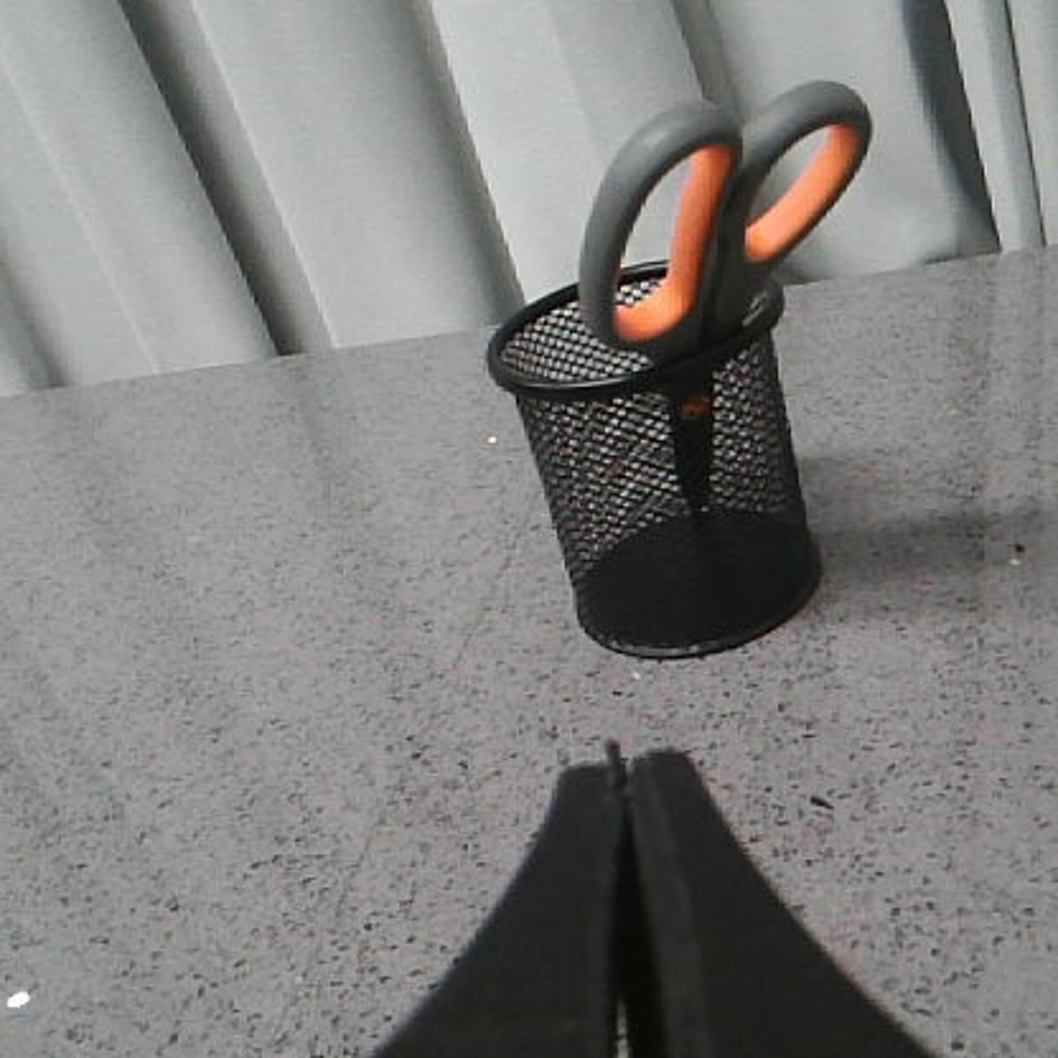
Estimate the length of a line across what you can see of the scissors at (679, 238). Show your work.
Actual span ~ 7.2 cm
Edge pixels: (603, 339), (793, 90)
Span in pixels = sqrt((793 - 603)**2 + (339 - 90)**2) = 313 px
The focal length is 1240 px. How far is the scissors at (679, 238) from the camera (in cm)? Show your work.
Depth = focal length * actual span / span in pixels = 1240 * 7.2 / 313 = 28.5 cm
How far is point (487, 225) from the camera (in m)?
0.683
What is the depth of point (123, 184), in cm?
67.1
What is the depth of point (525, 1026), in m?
0.072
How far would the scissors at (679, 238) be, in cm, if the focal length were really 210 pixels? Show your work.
Depth = focal length * actual span / span in pixels = 210 * 7.2 / 313 = 4.8 cm
